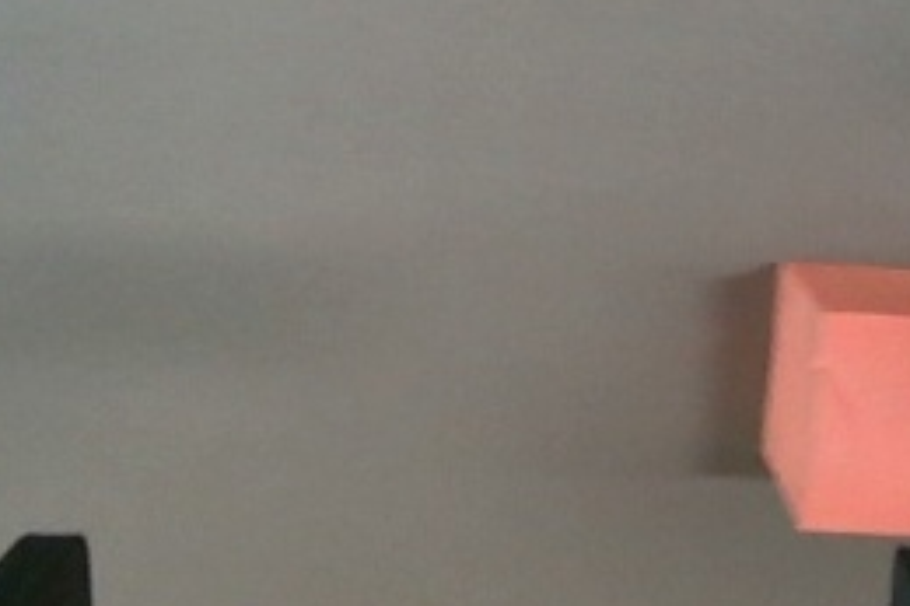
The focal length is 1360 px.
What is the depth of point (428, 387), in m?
0.42
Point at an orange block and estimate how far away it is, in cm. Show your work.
Pixel: (890, 397)
Edges: (887, 537), (906, 268)
Size in pixels = √((906 - 887)² + (537 - 268)²) = 270 px
Physical size ≈ 7.8 cm
Depth = focal length · physical size / size in pixels = 1360 · 7.8 / 270 = 39.3 cm
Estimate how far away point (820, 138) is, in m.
0.42
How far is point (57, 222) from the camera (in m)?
0.41
